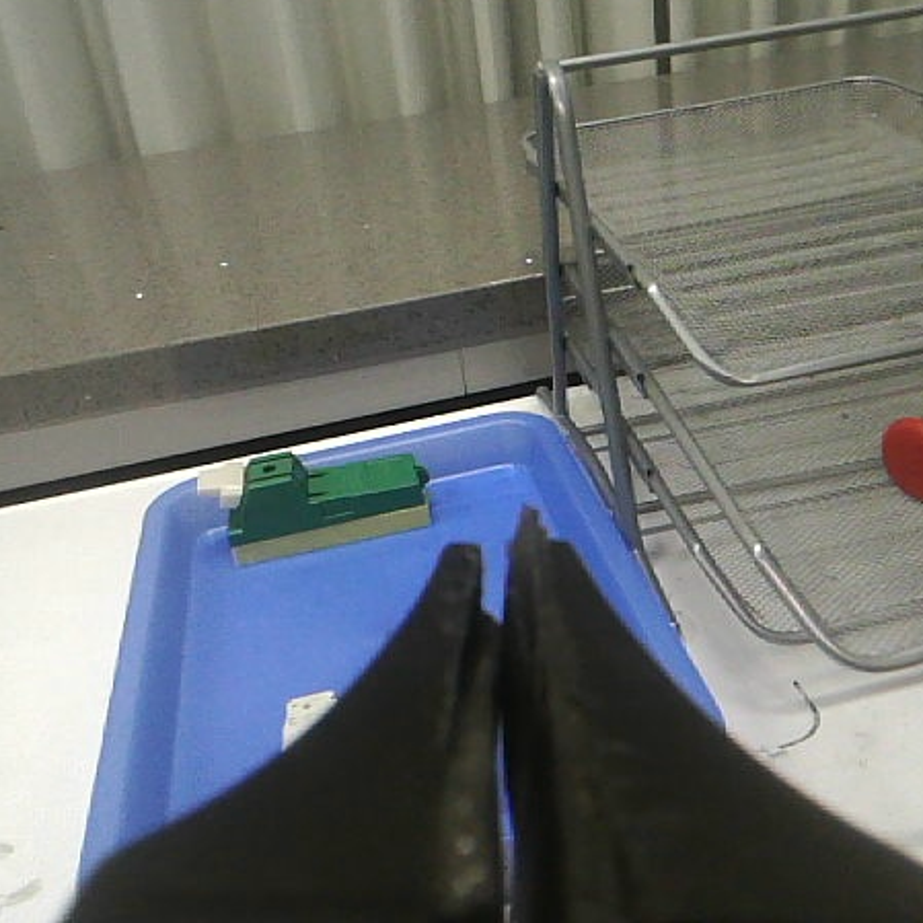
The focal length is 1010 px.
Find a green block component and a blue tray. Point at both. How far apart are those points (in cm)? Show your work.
Green block component: at (288, 500), depth: about 59.0 cm
Blue tray: at (225, 640), depth: about 54.0 cm
Offset across the image: about 7.2 cm
Depth offset = 59.0 - 54.0 = 5.0 cm
Straight-line distance = sqrt(offset across the image^2 + depth offset^2) = sqrt(7.2^2 + 5.0^2) = 8.8 cm
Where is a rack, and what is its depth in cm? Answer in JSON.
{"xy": [819, 255], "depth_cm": 52.1}
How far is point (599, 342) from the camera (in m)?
0.51
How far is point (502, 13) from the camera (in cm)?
123.0
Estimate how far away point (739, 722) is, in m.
0.45
